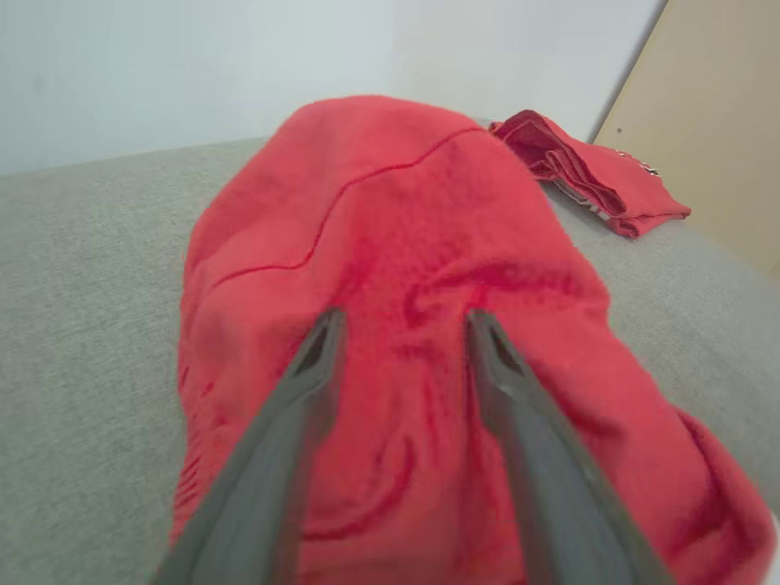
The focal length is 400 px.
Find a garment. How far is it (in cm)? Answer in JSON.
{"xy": [603, 177], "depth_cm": 33.5}
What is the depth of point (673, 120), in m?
0.92
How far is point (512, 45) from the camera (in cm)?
71.5
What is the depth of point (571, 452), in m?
0.07
